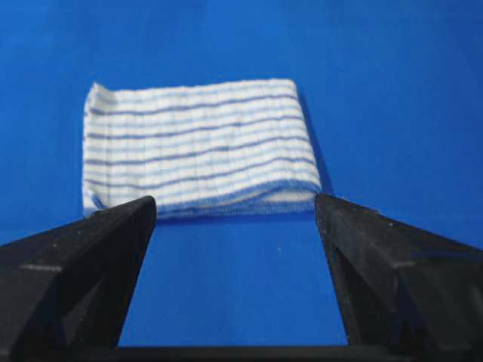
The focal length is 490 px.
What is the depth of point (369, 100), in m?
0.431
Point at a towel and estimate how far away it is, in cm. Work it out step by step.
Position in the image: (235, 206)
Edge pixels: (82, 152), (313, 146)
Size in pixels = √((313 − 82)² + (152 − 146)²) = 231 px
Physical size ≈ 17.7 cm
Depth = focal length × physical size / size in pixels = 490 × 17.7 / 231 = 37.5 cm
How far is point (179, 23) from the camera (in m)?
0.506
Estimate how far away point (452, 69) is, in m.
0.461
